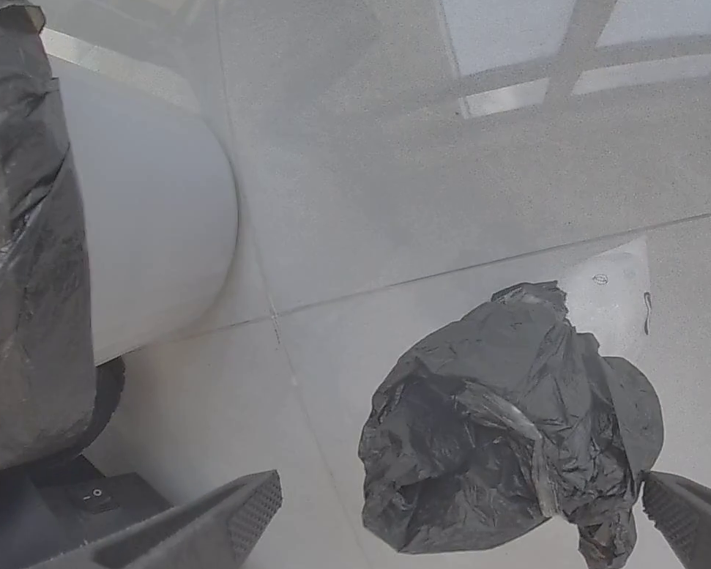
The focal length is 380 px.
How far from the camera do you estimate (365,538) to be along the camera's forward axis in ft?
0.973

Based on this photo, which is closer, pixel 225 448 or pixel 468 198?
pixel 468 198

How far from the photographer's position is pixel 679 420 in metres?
0.186

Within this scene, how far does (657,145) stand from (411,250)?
0.173 m

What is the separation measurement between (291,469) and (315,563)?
0.367 feet

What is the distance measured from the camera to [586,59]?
0.603 feet

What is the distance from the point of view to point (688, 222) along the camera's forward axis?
173mm

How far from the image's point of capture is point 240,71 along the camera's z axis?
0.906 ft

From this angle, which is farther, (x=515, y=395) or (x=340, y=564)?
(x=340, y=564)

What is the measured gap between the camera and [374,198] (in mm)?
250

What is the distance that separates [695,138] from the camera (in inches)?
6.40

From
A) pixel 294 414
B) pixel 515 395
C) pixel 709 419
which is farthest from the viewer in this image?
pixel 294 414

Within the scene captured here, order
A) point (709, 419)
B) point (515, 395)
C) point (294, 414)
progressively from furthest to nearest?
point (294, 414) → point (709, 419) → point (515, 395)

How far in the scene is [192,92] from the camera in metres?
0.296

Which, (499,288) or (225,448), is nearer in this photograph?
(499,288)

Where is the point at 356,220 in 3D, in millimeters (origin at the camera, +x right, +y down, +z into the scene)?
(0, -43, 256)

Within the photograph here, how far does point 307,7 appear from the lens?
24.9cm

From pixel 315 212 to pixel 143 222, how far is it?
0.112m

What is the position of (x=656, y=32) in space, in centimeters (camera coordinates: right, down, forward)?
(17.7, -16.5, 16.1)

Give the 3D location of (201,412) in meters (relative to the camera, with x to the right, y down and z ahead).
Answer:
(-0.143, 0.113, 0.336)

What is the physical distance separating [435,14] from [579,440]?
260 millimetres

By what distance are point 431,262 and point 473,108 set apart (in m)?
0.103

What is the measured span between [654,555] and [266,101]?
472mm
